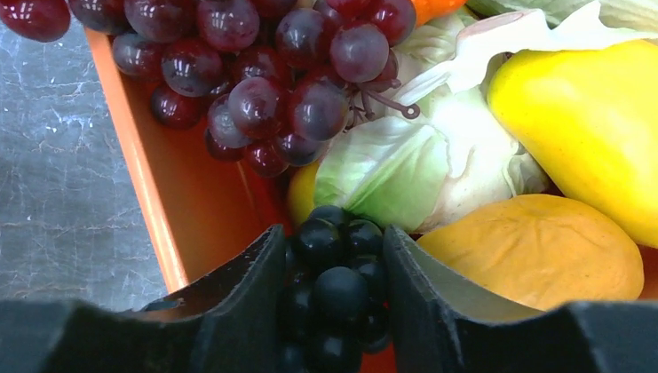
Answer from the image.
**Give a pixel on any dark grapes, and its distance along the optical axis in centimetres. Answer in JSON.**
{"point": [332, 303], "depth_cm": 11.8}

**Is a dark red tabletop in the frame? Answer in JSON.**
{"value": false}

